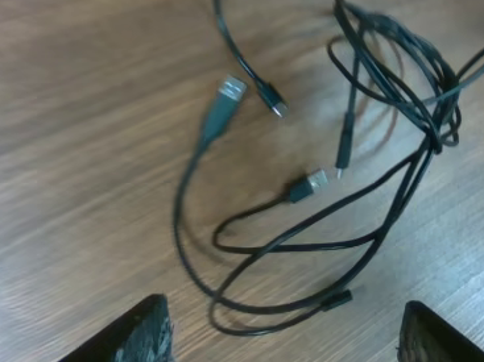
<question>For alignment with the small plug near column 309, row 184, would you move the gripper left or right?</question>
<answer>Right.</answer>
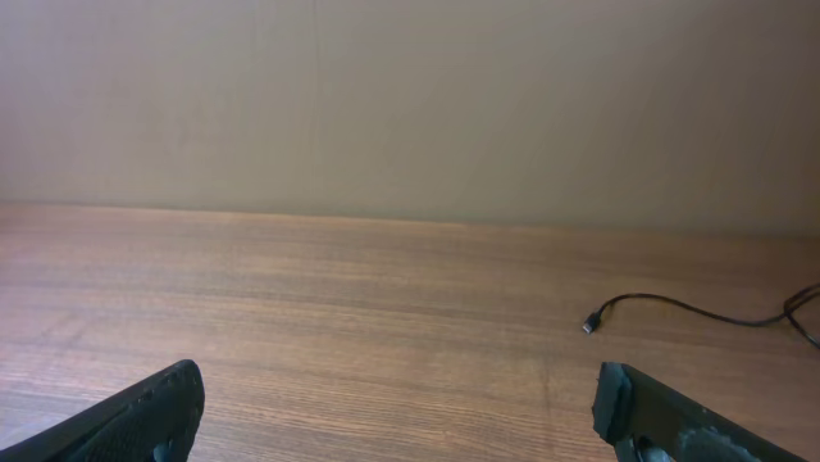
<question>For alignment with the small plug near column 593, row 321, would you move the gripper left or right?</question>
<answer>Right.</answer>
